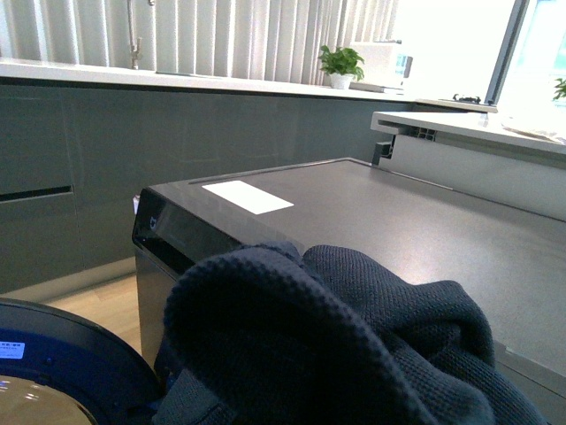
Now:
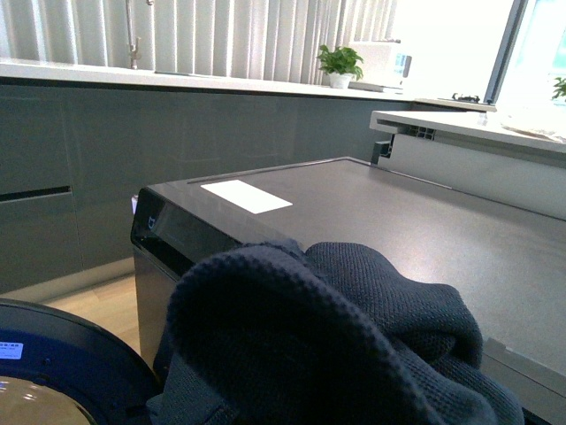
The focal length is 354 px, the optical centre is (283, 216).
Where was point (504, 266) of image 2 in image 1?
[505, 267]
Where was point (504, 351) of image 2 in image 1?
[505, 352]
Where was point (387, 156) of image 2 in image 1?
[388, 157]
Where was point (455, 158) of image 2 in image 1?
[456, 159]
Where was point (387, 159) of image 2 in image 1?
[388, 160]
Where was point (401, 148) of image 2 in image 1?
[402, 149]
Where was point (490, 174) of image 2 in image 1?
[491, 175]
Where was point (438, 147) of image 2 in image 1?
[439, 148]
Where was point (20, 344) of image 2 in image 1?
[22, 344]
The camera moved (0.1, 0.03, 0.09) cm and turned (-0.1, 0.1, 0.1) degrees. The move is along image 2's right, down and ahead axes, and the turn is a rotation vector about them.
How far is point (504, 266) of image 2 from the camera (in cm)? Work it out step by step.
Match in image 1: (505, 267)
Lens distortion: small
Corrected for the turn = (505, 267) rotated by (0.1, -0.1, -0.1) degrees = (504, 266)
Disparity in x = 504 - 504 = 0 px, too small to triangulate
Estimated depth ≈ 42.2 cm
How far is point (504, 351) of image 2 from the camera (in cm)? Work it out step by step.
Match in image 1: (505, 352)
Lens distortion: small
Corrected for the turn = (505, 352) rotated by (0.1, -0.1, -0.1) degrees = (504, 351)
Disparity in x = 504 - 504 = 0 px, too small to triangulate
Estimated depth ≈ 27.6 cm
